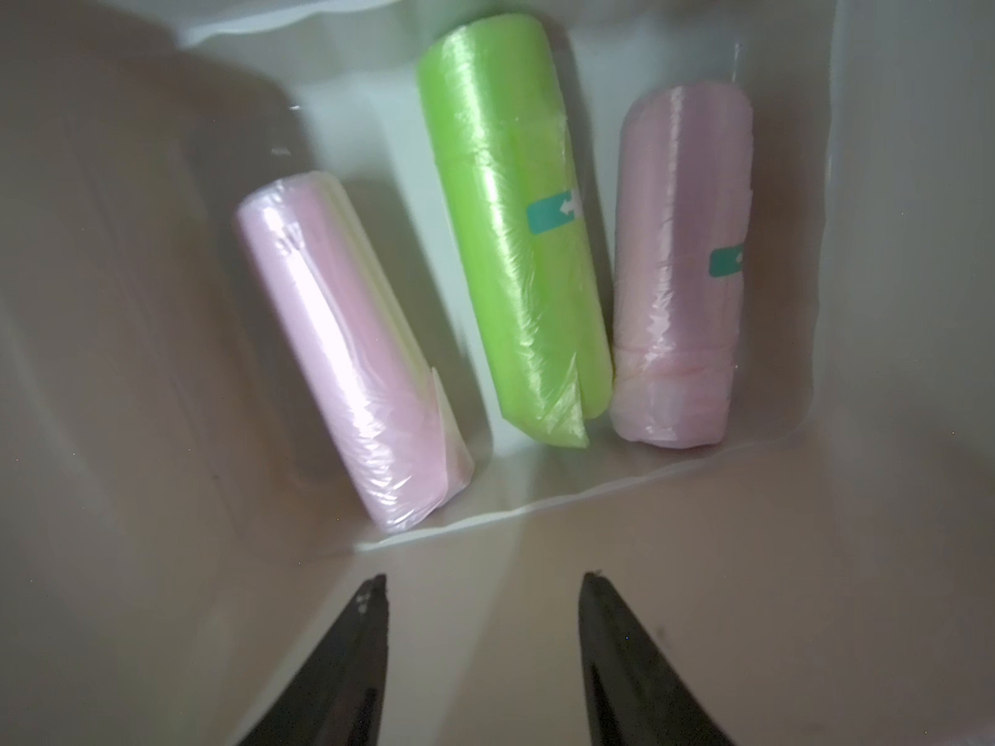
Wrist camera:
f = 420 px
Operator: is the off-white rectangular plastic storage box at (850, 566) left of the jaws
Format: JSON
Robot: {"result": false}
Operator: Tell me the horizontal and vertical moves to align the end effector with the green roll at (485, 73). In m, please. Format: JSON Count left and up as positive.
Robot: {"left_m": 0.001, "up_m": 0.106}
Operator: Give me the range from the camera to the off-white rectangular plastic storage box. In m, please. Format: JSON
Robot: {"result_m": 0.146}
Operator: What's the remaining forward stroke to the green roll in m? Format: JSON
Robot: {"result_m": 0.095}
